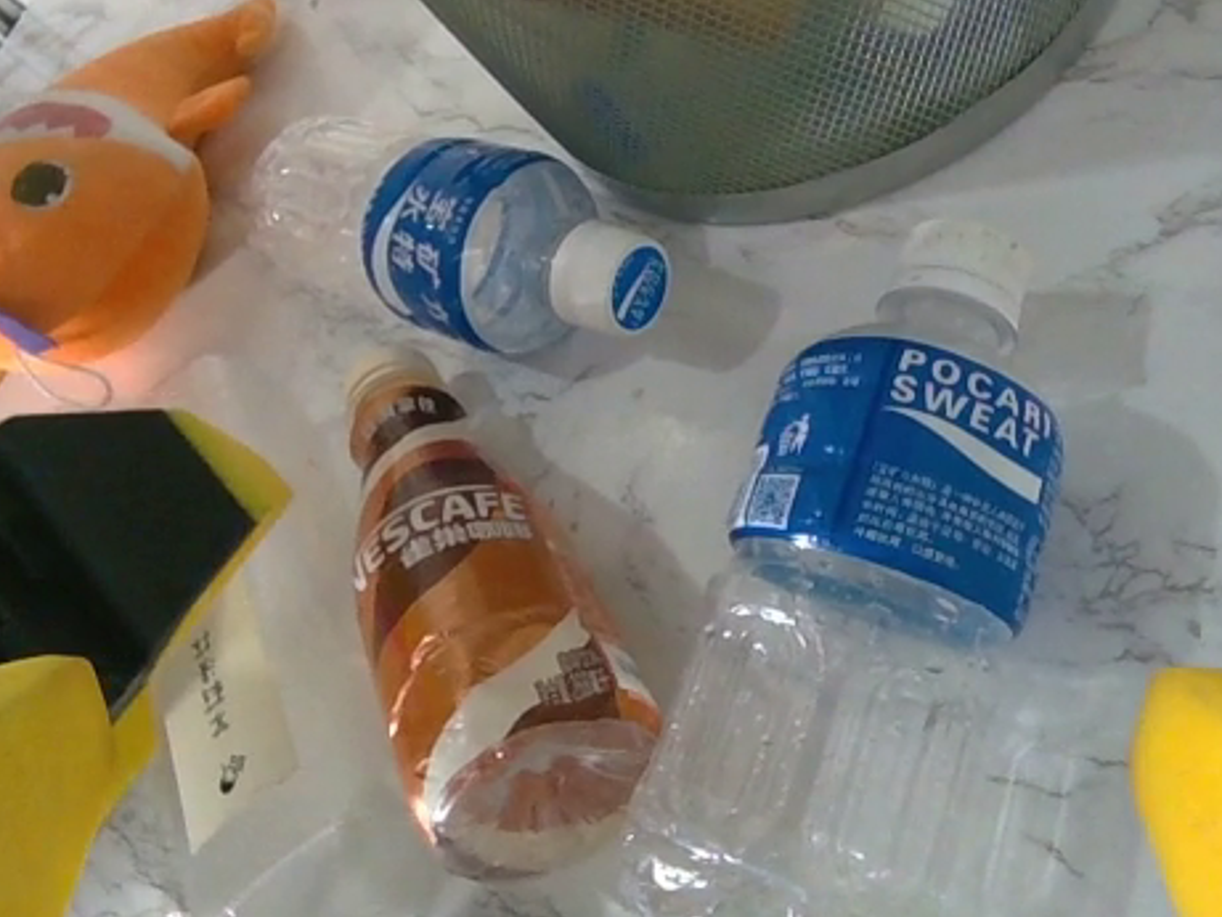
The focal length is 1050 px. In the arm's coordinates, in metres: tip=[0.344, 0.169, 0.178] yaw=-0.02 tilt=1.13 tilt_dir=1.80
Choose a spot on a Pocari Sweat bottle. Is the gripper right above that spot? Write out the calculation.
Pocari Sweat bottle: pixel (894, 494)
Going straight down, the gripper lands at: (940, 896)
Error right in the picture ≈ 0.008 m (measured parallel to the ground, though from here the point appears left of the landing spot)
Error up in the picture ≈ 0.065 m
Picture right, in the arm's axes = (cos(yaw), sin(yaw)) = (cos(-0.02), sin(-0.02)) = (1.000, -0.020)
Picture up, in the arm's axes = (-sin(yaw), cos(yaw)) = (0.020, 1.000)
Move = error right × picture right + error up × picture up = 0.008 × (1.000, -0.020) + 0.065 × (0.020, 1.000) = (0.009, 0.065) m
Target = tip + move = (0.344, 0.169) + (0.009, 0.065) = (0.353, 0.234) m
Length of the move = √(0.009² + 0.065²) = 0.066 m
Lined up (within 0.02 m)? 0.066 ≥ 0.02, so no
